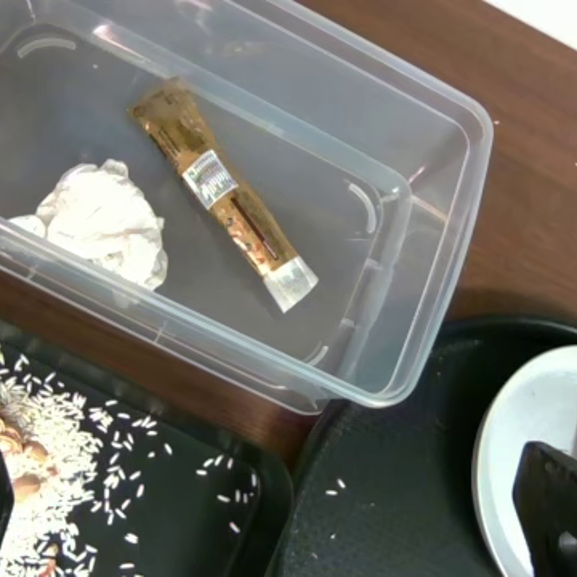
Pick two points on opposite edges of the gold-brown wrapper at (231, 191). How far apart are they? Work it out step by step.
Physical size ~ 2.9 cm
Opposite edges: (209, 209), (245, 181)
Size in the image = sqrt((245 - 209)**2 + (209 - 181)**2) = 46 px
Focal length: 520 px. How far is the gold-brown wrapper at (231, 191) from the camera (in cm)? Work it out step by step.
Distance from the camera = focal length * physical size / size in the image = 520 * 2.9 / 46 = 32.8 cm
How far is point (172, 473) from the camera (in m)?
0.299
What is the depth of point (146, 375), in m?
0.314
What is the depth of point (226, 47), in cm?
33.7
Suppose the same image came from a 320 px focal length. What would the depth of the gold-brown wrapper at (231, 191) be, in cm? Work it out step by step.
Distance from the camera = focal length * physical size / size in the image = 320 * 2.9 / 46 = 20.2 cm
